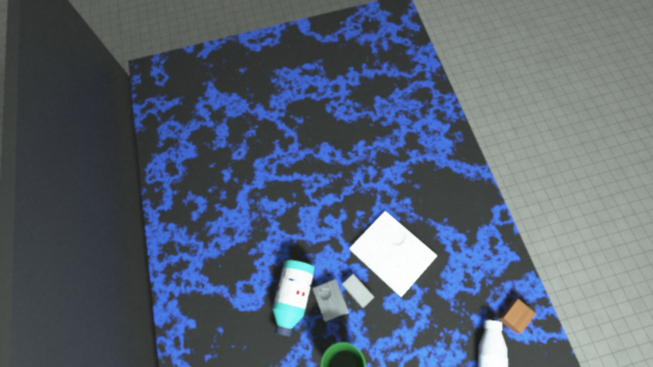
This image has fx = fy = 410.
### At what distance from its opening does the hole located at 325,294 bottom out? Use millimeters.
9

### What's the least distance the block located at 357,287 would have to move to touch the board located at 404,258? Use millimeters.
34

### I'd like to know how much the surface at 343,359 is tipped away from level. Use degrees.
0

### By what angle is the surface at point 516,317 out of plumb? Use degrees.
90

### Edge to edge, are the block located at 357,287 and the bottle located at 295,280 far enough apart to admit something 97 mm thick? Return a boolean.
False

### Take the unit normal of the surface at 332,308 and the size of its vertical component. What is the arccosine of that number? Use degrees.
0

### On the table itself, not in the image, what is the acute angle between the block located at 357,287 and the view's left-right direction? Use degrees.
49

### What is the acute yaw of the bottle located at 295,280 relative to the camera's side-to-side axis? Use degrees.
77

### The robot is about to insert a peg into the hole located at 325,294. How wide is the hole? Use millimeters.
22

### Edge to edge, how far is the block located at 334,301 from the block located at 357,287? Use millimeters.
8

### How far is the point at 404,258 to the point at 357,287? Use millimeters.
111

